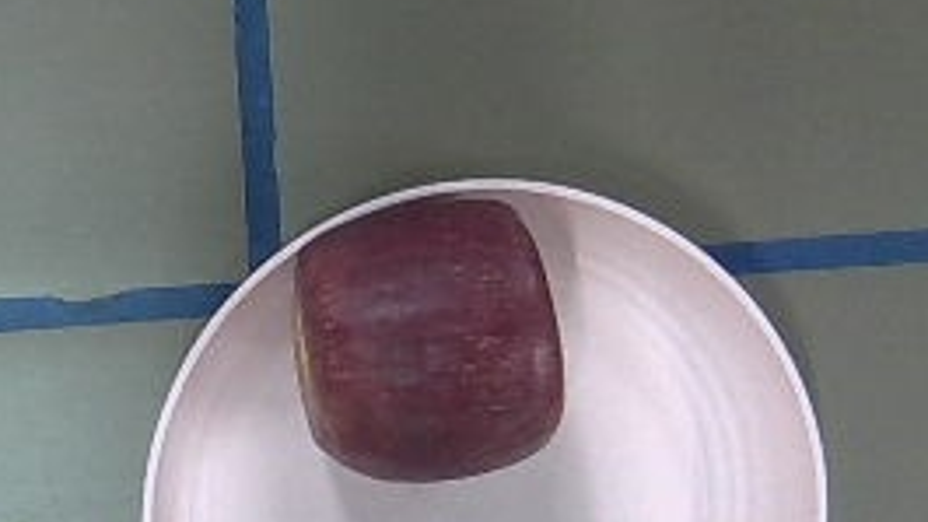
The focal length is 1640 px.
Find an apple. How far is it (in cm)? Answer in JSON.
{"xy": [425, 303], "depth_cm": 40.6}
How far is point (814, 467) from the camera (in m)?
0.466
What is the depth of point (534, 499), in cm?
48.8
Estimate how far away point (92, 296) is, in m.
0.480
